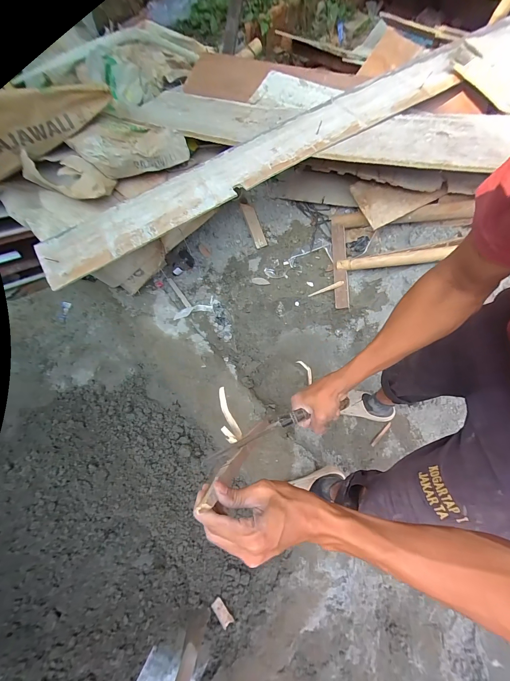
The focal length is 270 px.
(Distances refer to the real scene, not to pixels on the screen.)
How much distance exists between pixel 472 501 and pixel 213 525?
39.5cm

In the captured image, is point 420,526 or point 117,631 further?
point 117,631

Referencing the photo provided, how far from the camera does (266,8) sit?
60.62 inches

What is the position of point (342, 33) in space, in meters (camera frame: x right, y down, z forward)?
(0.551, -1.930, 1.713)

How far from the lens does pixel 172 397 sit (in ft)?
3.632

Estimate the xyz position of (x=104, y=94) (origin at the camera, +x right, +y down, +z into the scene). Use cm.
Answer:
(-56.3, -92.0, 101.9)

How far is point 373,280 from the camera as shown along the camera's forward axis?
49.06 inches

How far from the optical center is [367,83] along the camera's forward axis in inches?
41.35

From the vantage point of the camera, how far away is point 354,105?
1016 mm

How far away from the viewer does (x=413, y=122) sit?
0.974 m

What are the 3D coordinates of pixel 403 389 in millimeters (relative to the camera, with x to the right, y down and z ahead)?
(433, 144, 795)

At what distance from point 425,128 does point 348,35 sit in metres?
1.431

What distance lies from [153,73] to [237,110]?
0.752 metres

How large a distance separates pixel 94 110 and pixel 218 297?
0.822m

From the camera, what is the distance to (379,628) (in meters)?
0.919

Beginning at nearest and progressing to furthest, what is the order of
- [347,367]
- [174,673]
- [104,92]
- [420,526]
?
[420,526] → [347,367] → [174,673] → [104,92]

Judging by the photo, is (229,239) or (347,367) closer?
(347,367)

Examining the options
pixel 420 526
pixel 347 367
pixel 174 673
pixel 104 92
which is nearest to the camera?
pixel 420 526

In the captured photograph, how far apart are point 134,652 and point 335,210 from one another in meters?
1.809

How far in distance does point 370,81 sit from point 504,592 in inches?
58.43

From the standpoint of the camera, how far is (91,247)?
0.879m

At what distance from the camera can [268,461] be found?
98.4 centimetres

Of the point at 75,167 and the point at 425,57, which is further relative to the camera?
the point at 425,57
